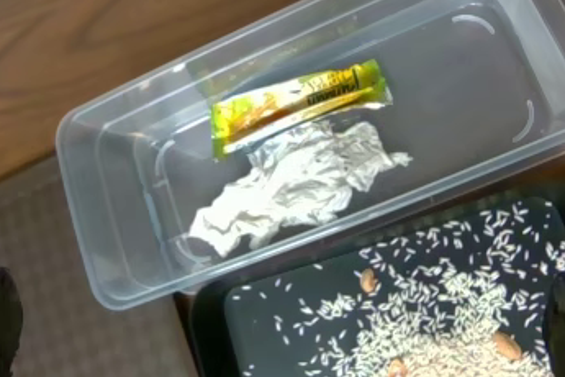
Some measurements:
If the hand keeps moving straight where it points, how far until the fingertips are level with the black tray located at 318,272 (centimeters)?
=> Roughly 23.7 cm ahead of the tips.
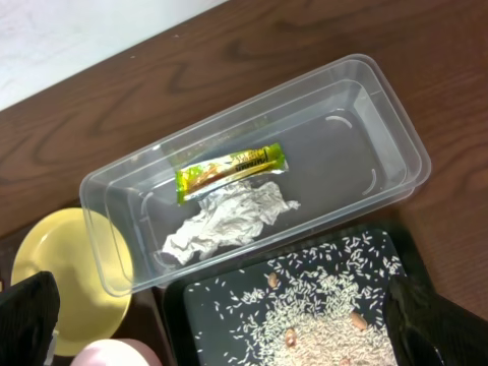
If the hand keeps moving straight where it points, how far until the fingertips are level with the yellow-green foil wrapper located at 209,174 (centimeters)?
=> Roughly 29.4 cm ahead of the tips.
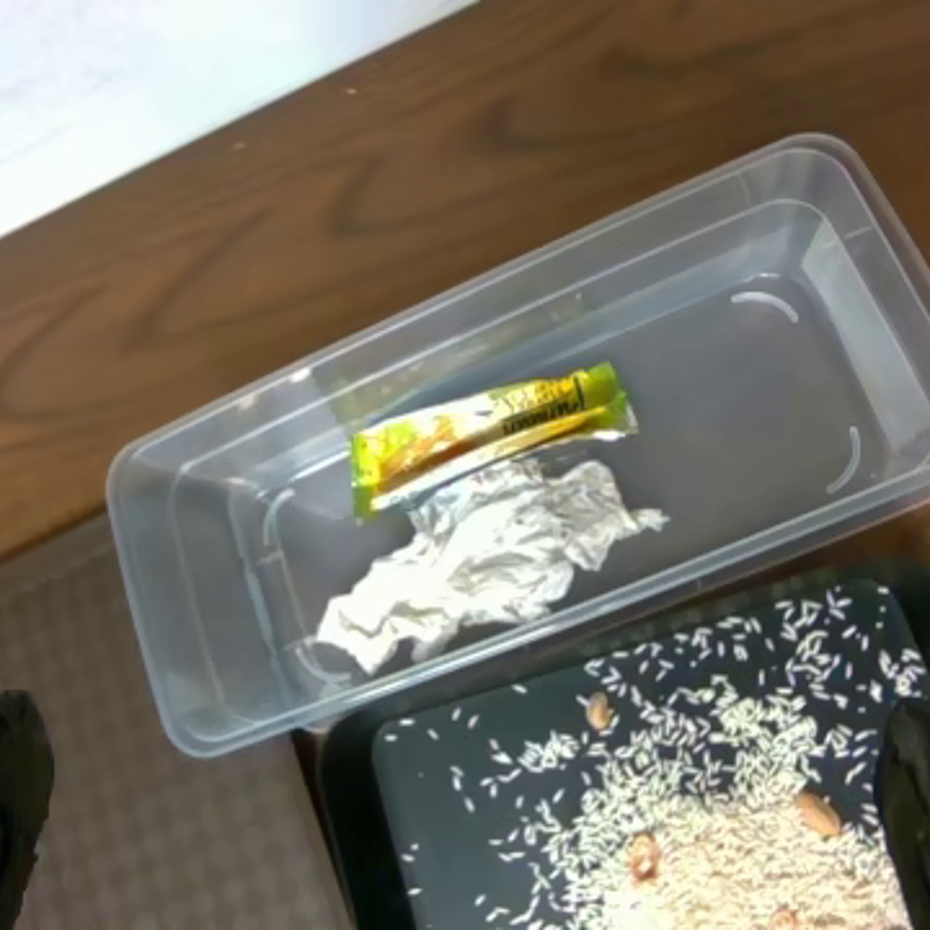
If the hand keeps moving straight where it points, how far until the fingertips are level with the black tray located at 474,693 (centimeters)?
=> Roughly 24.3 cm ahead of the tips.
